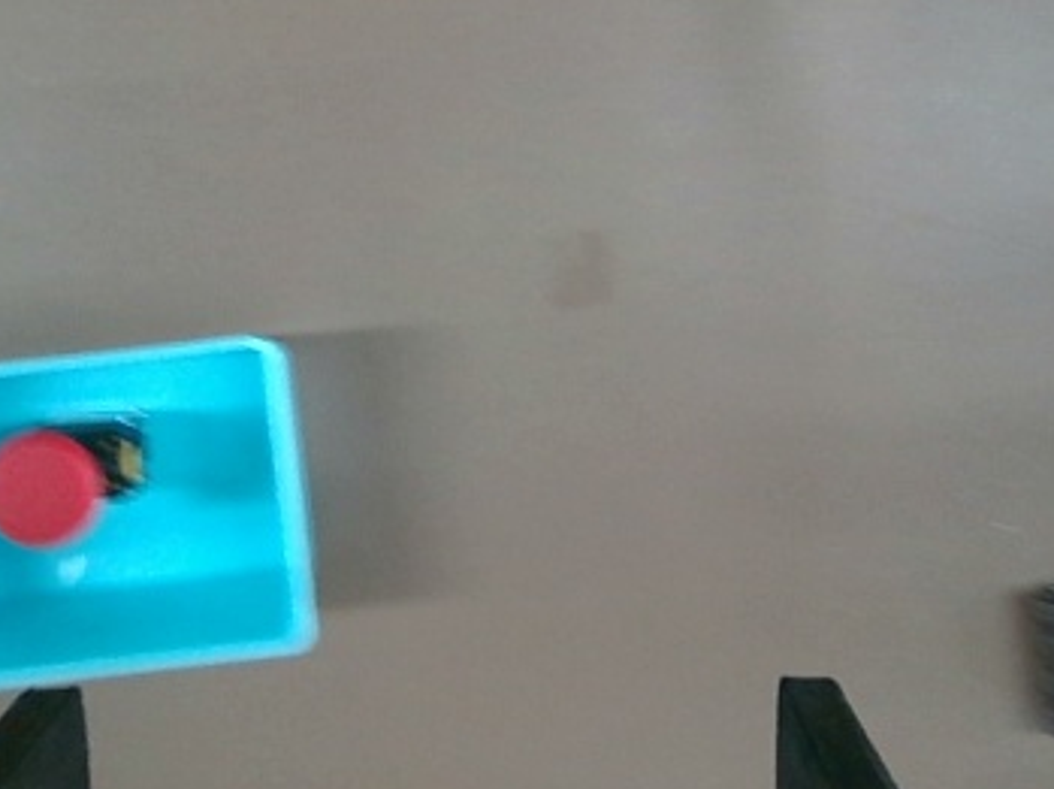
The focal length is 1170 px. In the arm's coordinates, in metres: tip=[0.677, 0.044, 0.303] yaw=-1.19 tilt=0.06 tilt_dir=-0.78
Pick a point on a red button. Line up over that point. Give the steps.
Red button: pixel (43, 485)
Going straight down, the gripper lands at: (445, 375)
Error right in the image ≈ -0.139 m
Error up in the image ≈ -0.024 m
Image right, in the arm's axes = (cos(yaw), sin(yaw)) = (cos(-1.19), sin(-1.19)) = (0.372, -0.928)
Image up, in the arm's axes = (-sin(yaw), cos(yaw)) = (0.928, 0.372)
Move = error right · image right + error up · image up = -0.139 · (0.372, -0.928) + (-0.024) · (0.928, 0.372) = (-0.074, 0.120) m
Goal = tip + move = (0.677, 0.044) + (-0.074, 0.120) = (0.603, 0.164) m
Length of the move = √((-0.074)² + 0.120²) = 0.141 m
Already lined up (within 0.02 m)? 0.141 ≥ 0.02, so no
